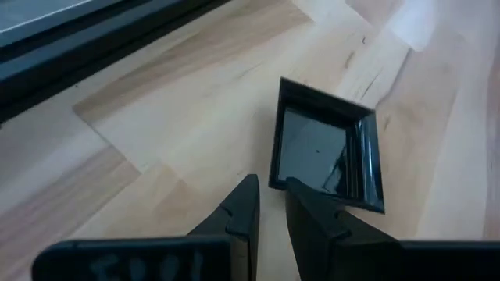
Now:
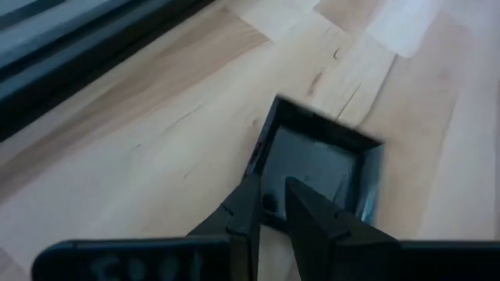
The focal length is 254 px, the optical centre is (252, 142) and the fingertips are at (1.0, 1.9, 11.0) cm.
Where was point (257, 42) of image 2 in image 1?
[302, 20]
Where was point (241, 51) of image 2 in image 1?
[290, 25]
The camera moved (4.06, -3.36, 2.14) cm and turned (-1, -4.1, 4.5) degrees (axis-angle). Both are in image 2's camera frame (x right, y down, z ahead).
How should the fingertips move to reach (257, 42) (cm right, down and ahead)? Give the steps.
Match in image 1: (302, 20)
Lens distortion: small
With the camera's turn undone = (302, 20) rotated by (1, 4.1, -4.5) degrees = (311, 8)
Parallax in x = 311 - 257 = 54 px
Pixels from centre = 311 - 252 = 59 px
Depth = (focal length * move right - pixels from centre * move ahead) / parallax = (254 * 4.06 - 59 * 2.14) / 54 = (1031.24 - 126.26) / 54 = 904.98 / 54 = 16.8 cm
Right of the camera = (x - centre x) * depth / focal length = (257 - 252) * 16.8 / 254 = 0.3 cm
Down from the camera = (y - centre y) * depth / focal length = (42 - 142) * 16.8 / 254 = -6.6 cm
From the fingertips = (right, down, depth) - fingertips = (0.3, -6.6, 16.8) - (1.0, 1.9, 11.0) = (-0.7, -8.5, 5.8) cm
Between the fingers? no
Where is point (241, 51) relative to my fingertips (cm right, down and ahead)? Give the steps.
Match in image 1: (290, 25)
Lens distortion: small
With the camera's turn undone = (290, 25) rotated by (1, 4.1, -4.5) degrees = (299, 15)
Parallax in x = 299 - 241 = 58 px
Pixels from centre = 299 - 252 = 47 px
Depth = (focal length * move right - pixels from centre * move ahead) / parallax = (254 * 4.06 - 47 * 2.14) / 58 = (1031.24 - 100.58) / 58 = 930.66 / 58 = 16.0 cm
Right of the camera = (x - centre x) * depth / focal length = (241 - 252) * 16.0 / 254 = -0.7 cm
Down from the camera = (y - centre y) * depth / focal length = (51 - 142) * 16.0 / 254 = -5.7 cm
From the fingertips = (right, down, depth) - fingertips = (-0.7, -5.7, 16.0) - (1.0, 1.9, 11.0) = (-1.7, -7.6, 5.0) cm
Between the fingers? no
